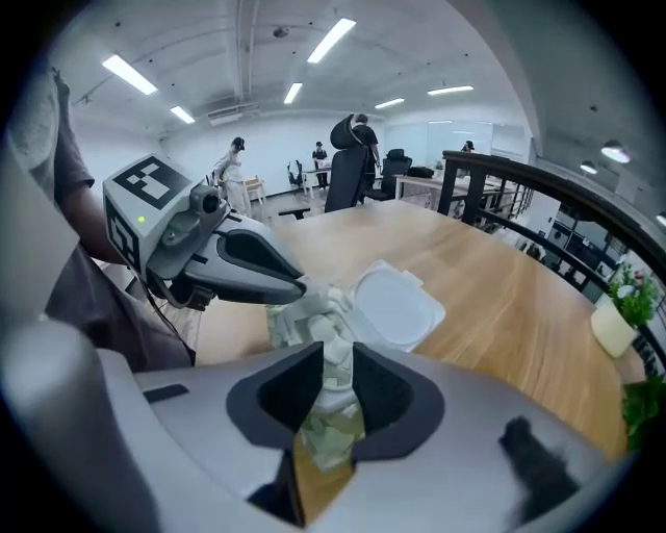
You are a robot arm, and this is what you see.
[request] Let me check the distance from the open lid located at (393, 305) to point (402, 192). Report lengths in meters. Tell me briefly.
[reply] Somewhere around 2.209m.
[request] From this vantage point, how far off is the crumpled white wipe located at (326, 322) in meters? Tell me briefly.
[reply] I'd estimate 0.137m.
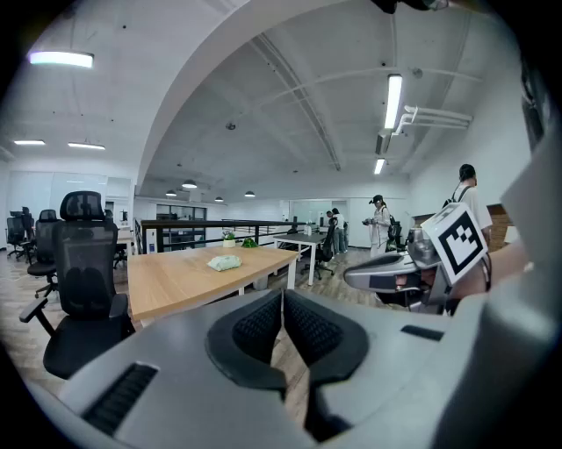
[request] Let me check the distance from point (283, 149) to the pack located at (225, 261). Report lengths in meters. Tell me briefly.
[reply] Somewhere around 4.368m.
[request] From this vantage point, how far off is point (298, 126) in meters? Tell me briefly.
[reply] I'd estimate 3.016m.
